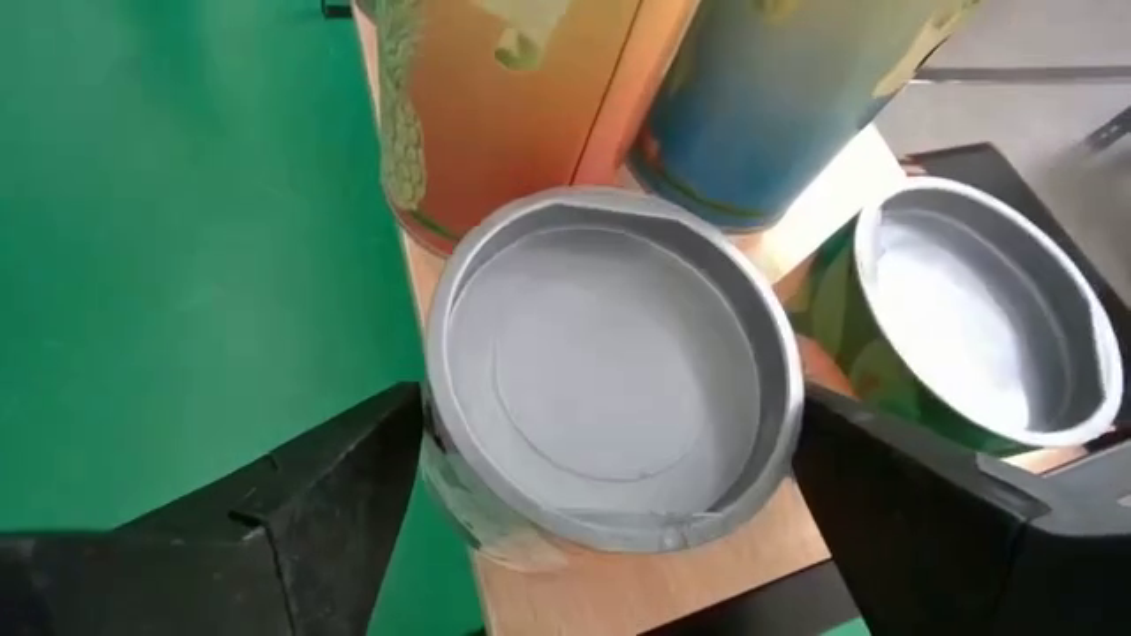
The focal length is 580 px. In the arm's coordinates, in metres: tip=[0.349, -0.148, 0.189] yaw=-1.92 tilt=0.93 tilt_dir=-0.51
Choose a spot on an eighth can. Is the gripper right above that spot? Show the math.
Eighth can: at (610, 378)
Going straight down, the gripper lands at: (618, 418)
Error right in the image ~ -0.005 m
Error up in the image ~ 0.004 m
Image right, in the arm's axes = (cos(yaw), sin(yaw)) = (cos(-1.92), sin(-1.92)) = (-0.342, -0.940)
Image up, in the arm's axes = (-sin(yaw), cos(yaw)) = (0.940, -0.342)
Move = error right * image right + error up * image up = -0.005 * (-0.342, -0.940) + 0.004 * (0.940, -0.342) = (0.005, 0.003) m
Target = tip + move = (0.349, -0.148) + (0.005, 0.003) = (0.354, -0.145) m
Length of the move = sqrt(0.005**2 + 0.003**2) = 0.006 m
Lined up (within 0.02 m)? 0.006 < 0.02, so yes
